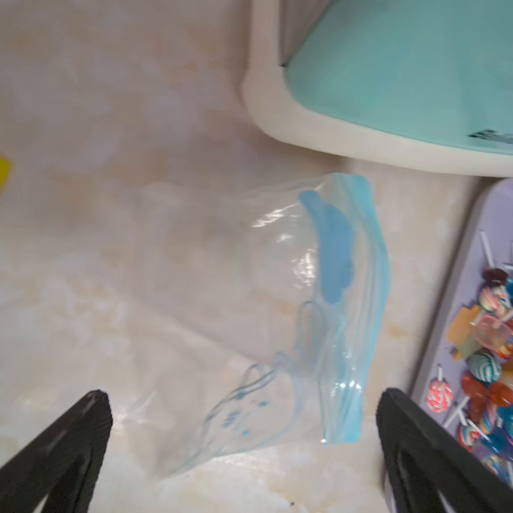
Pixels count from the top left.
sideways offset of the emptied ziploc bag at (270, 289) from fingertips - Right by 0.020 m.
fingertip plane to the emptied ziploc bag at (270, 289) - 0.092 m.
